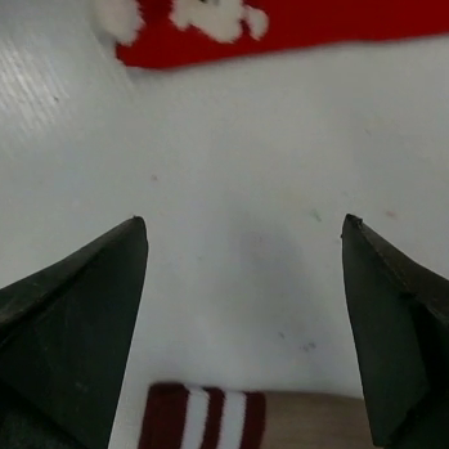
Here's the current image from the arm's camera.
(1) Once the picture is rotated 180 degrees, which would have the larger top-origin y pixel value, the white tuft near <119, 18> or the tan sock near <200, 432>?
Solution: the white tuft
(2) Seen from the camera, does reaching the tan sock near <200, 432> from its right put the hand between the white tuft and the tan sock near <200, 432>?
Solution: no
(3) If crop_x is updated from the tan sock near <200, 432>'s center x to the white tuft's center x, does the crop move toward the right or left?
Solution: left
(4) Suppose the wrist-camera picture is spun 180 degrees. Of the tan sock near <200, 432> or the white tuft, which ends up closer to the image's top?
Solution: the tan sock
